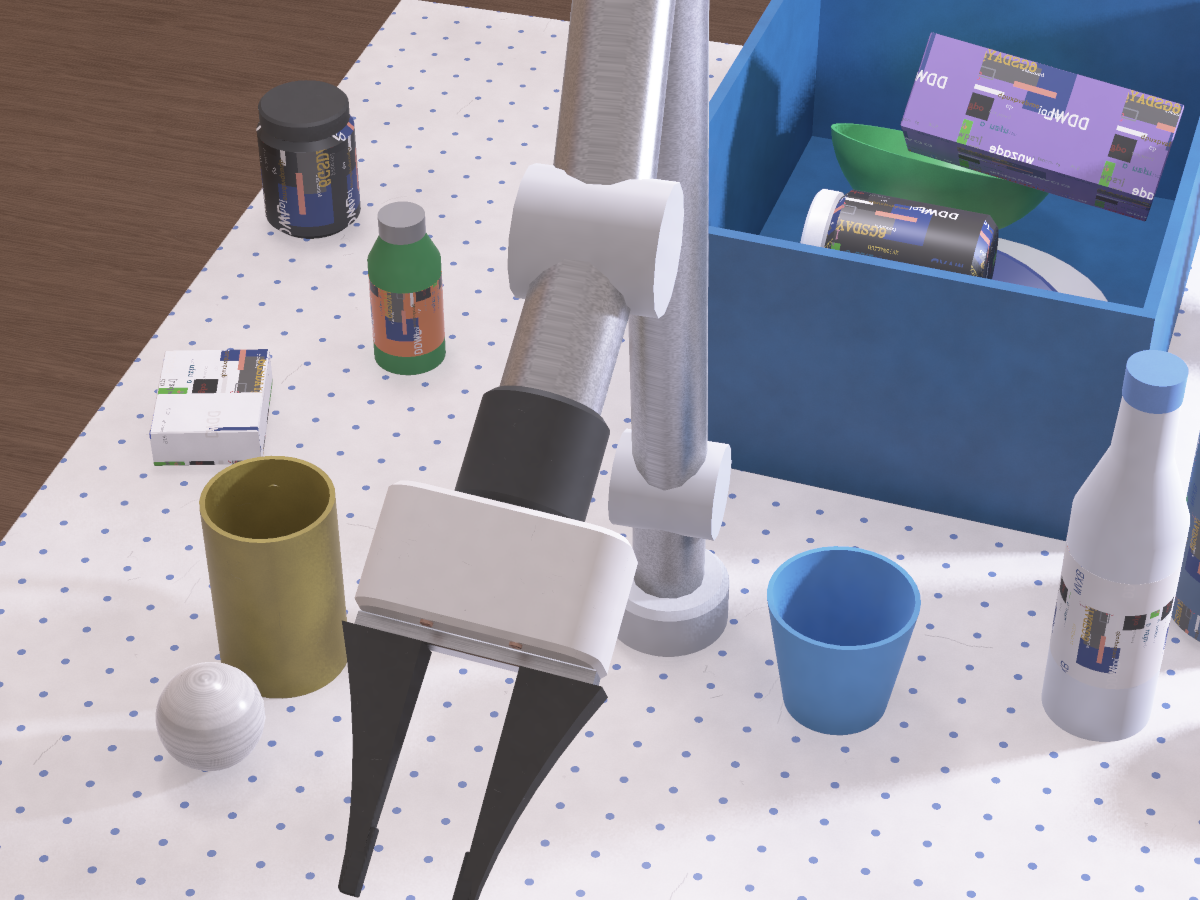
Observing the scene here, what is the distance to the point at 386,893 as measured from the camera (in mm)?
1203

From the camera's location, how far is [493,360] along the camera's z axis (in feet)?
5.105

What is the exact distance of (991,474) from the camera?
140.3 centimetres

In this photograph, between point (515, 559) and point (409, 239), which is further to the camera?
point (409, 239)

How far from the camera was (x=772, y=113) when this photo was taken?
162.5 centimetres

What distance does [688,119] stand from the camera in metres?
1.099

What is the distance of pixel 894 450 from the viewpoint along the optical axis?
1417 mm

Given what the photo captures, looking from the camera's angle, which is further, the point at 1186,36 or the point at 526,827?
the point at 1186,36

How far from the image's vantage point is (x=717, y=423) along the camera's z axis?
1.450 m

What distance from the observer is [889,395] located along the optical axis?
1.393 meters

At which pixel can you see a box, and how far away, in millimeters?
[211,407], 1473 millimeters

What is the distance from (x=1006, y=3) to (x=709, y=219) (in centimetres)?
30.2

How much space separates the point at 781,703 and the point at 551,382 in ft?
1.546

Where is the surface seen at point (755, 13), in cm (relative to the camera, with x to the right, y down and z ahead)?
(21.8, -61.2, 332.3)

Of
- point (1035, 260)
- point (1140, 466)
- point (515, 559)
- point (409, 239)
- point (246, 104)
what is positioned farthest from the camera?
point (246, 104)

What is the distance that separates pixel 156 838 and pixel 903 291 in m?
0.511

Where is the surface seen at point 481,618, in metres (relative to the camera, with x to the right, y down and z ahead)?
(-0.043, 0.061, 0.854)

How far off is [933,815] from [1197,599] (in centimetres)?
20.9

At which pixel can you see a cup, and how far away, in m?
(840, 615), 1.315 m
